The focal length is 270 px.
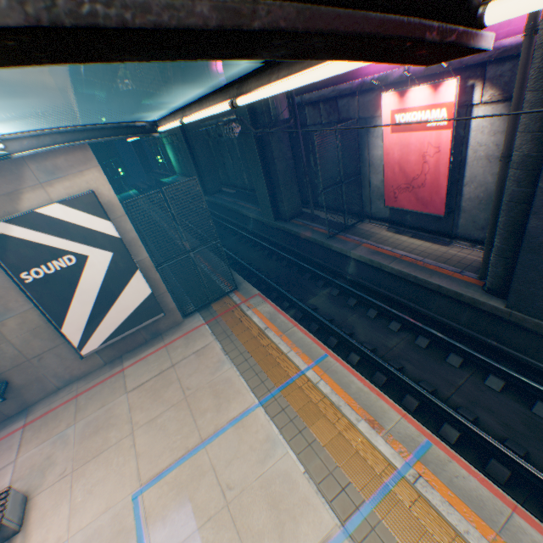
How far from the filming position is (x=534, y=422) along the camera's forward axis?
634 centimetres

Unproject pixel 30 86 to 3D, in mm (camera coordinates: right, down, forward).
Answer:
(-5779, -4418, 6500)

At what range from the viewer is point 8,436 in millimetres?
8055

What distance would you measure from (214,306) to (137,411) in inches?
177

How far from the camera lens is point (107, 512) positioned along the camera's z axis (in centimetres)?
575

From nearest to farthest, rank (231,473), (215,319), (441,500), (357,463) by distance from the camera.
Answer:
(441,500) < (357,463) < (231,473) < (215,319)

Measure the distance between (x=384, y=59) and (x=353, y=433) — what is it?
661 centimetres

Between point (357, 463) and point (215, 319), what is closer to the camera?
point (357, 463)

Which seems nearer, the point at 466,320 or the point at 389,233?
the point at 466,320

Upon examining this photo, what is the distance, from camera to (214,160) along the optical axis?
28.9m

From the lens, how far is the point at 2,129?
6.50m

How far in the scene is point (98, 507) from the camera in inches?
231

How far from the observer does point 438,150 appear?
924 centimetres

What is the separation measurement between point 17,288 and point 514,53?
585 inches

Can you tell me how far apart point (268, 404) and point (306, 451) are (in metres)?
1.48

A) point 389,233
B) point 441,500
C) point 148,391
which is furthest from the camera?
point 389,233

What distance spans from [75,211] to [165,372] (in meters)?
5.34

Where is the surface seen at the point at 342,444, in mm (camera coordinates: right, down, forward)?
(1510, 3679, 5785)

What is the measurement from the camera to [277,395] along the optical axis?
711cm

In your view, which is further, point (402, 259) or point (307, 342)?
point (402, 259)

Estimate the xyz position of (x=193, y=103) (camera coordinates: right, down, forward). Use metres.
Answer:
(-1.18, -2.56, 4.13)

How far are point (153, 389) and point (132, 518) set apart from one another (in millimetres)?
3176

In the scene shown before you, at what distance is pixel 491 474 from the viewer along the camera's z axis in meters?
5.73
